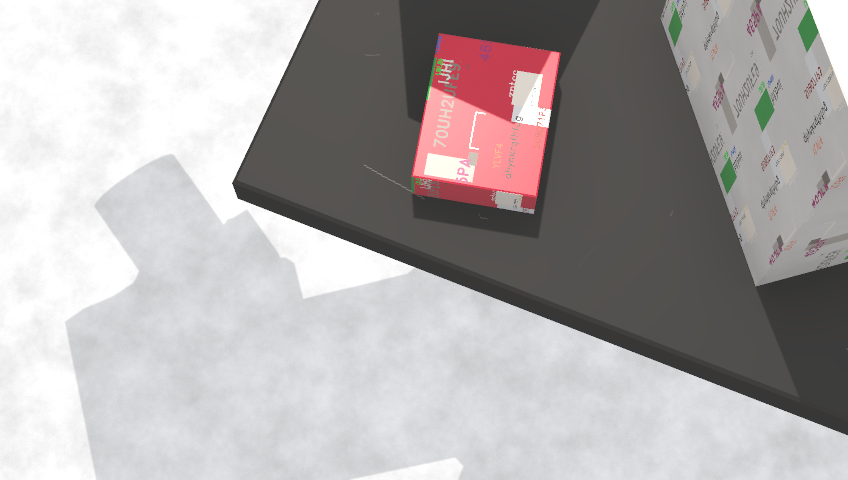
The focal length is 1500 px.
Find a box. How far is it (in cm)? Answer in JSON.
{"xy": [485, 123], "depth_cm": 77.8}
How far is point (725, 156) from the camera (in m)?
0.77
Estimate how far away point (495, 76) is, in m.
0.79
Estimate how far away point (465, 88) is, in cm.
78.4
